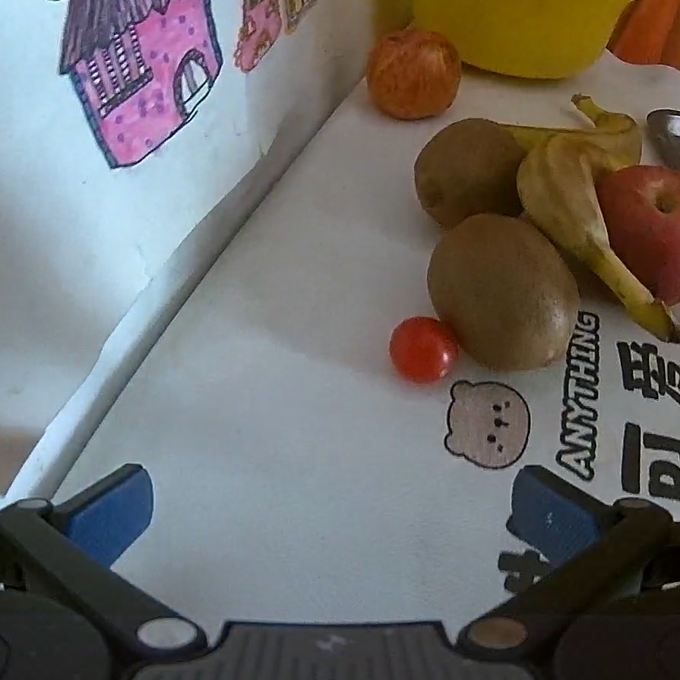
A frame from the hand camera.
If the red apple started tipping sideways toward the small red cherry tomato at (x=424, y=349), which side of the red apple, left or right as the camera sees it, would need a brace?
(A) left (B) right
A
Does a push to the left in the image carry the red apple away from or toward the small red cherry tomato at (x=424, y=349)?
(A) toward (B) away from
A
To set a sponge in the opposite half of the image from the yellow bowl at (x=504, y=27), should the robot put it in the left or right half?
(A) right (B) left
B
